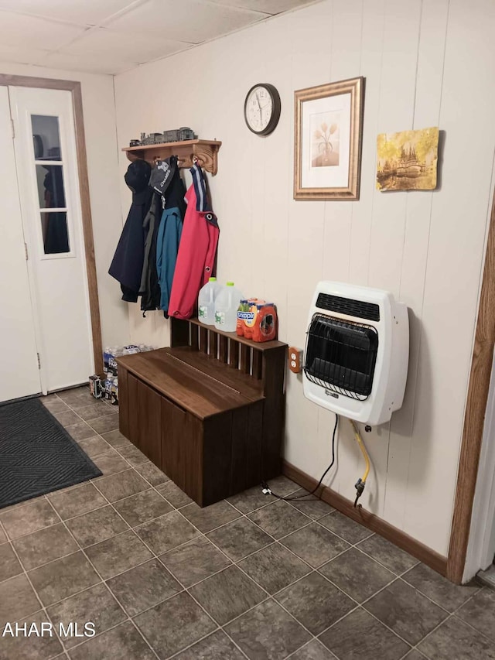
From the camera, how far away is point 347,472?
100 inches

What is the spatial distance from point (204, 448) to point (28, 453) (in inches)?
49.7

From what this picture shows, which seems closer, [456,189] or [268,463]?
[456,189]

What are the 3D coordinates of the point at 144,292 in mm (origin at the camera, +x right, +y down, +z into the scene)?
(-693, -249, 3549)

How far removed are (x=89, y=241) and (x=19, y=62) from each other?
4.01ft

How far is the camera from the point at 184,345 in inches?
139

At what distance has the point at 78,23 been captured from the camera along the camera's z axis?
101 inches

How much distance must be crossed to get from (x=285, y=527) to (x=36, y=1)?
2.56 m

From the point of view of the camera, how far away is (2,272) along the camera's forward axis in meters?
3.67

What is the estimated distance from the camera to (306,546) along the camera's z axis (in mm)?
2348

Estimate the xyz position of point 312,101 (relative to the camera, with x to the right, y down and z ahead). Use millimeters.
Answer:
(288, -1019, 2361)

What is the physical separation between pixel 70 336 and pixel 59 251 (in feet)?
2.16

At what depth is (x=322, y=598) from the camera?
2.05 m

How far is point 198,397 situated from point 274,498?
0.65 meters

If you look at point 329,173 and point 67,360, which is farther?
point 67,360

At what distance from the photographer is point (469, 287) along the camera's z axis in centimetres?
191

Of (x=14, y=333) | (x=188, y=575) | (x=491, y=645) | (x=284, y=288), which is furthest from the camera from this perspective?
(x=14, y=333)

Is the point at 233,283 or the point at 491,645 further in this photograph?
the point at 233,283

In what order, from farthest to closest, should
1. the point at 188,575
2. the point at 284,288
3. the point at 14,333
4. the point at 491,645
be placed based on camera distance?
the point at 14,333 > the point at 284,288 > the point at 188,575 > the point at 491,645

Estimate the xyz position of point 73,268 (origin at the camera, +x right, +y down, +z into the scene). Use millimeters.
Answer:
(-1301, -458, 3963)

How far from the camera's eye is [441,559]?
217 centimetres

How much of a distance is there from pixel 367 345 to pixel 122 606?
137 cm

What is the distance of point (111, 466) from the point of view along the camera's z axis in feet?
9.91
